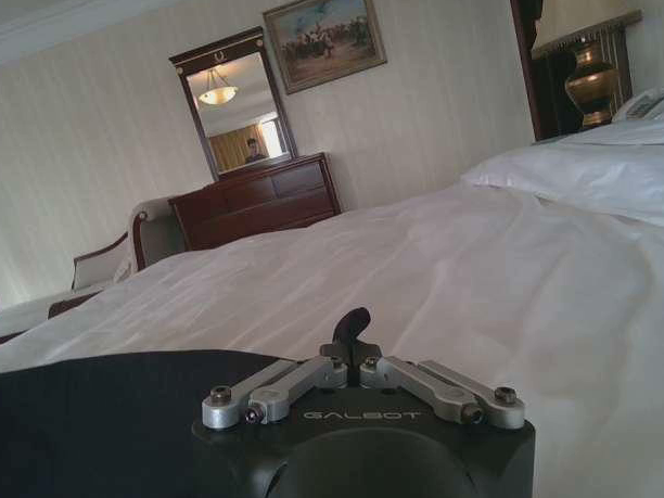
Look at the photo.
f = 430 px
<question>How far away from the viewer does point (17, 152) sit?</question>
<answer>3.46 meters</answer>
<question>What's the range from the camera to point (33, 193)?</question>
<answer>3.53 meters</answer>
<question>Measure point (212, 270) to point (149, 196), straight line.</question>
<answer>2.77 meters</answer>
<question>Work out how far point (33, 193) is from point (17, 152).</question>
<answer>0.35 meters</answer>
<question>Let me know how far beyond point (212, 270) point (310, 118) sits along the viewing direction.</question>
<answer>2.27 meters</answer>
